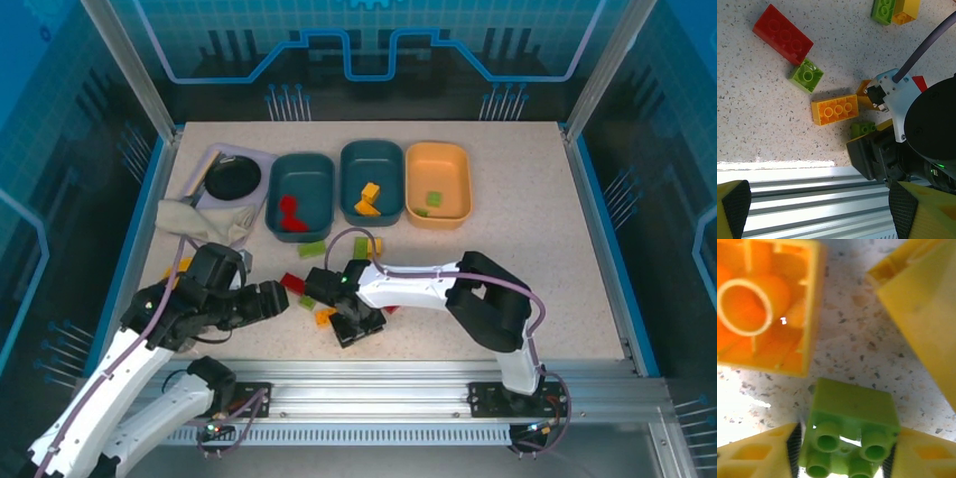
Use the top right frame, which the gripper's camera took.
Let's figure out how wide the red brick at (x=783, y=34) is. Approximately 0.035 meters.
Whats the length of the red brick at (x=783, y=34) Approximately 0.064 meters.
